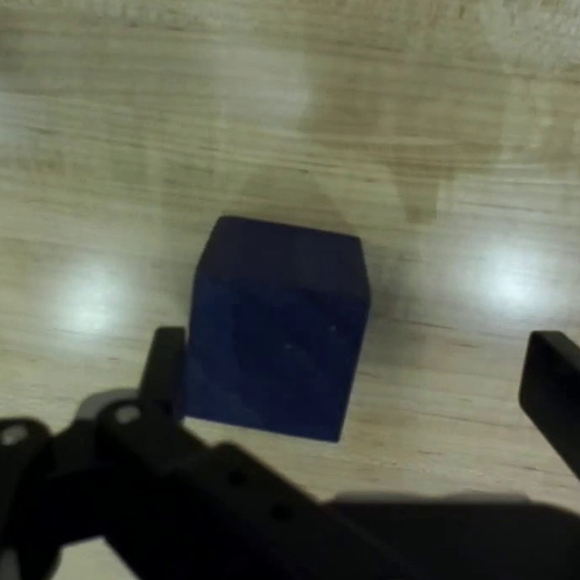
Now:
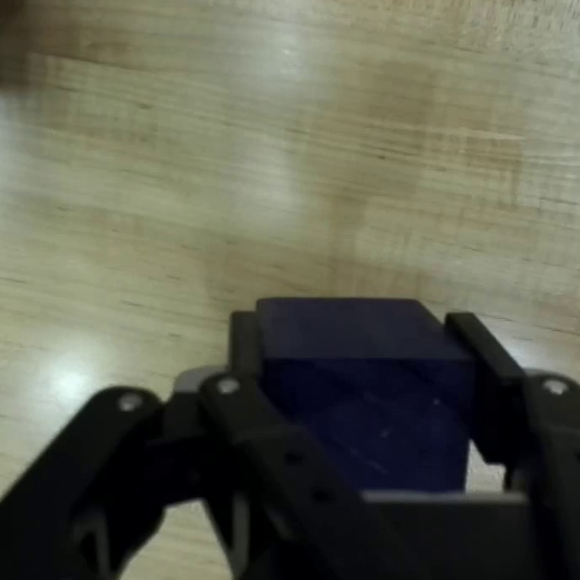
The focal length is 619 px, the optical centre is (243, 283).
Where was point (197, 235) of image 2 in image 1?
[122, 261]
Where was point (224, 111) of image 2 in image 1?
[130, 132]
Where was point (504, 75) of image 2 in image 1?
[430, 75]
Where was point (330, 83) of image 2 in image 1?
[240, 95]
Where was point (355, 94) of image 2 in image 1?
[268, 106]
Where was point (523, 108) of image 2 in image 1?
[454, 110]
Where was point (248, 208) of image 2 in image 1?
[170, 231]
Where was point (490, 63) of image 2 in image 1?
[414, 63]
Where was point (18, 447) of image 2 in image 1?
out of view
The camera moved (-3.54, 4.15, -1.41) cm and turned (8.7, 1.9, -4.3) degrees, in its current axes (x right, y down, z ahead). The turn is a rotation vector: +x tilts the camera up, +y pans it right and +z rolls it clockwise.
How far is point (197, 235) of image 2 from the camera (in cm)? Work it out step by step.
In image 1: (122, 261)
Lens distortion: small
Without the rotation = (122, 261) rotated by (-8.7, -1.9, 4.3) degrees = (98, 345)
Parallax in y = 345 - 235 = 110 px
Pixels from centre = 345 - 283 = 62 px
Depth = (focal length * move down - pixels from centre * move ahead) / parallax = (619 * 4.15 - 62 * (-1.41)) / 110 = (2568.85 - (-87.42)) / 110 = 2656.27 / 110 = 24.1 cm
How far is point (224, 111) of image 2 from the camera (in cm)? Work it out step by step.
In image 1: (130, 132)
Lens distortion: small
Without the rotation = (130, 132) rotated by (-8.7, -1.9, 4.3) degrees = (120, 219)
Parallax in y = 219 - 111 = 108 px
Pixels from centre = 219 - 283 = -64 px
Depth = (focal length * move down - pixels from centre * move ahead) / parallax = (619 * 4.15 - (-64) * (-1.41)) / 108 = (2568.85 - 90.24) / 108 = 2478.61 / 108 = 23.0 cm
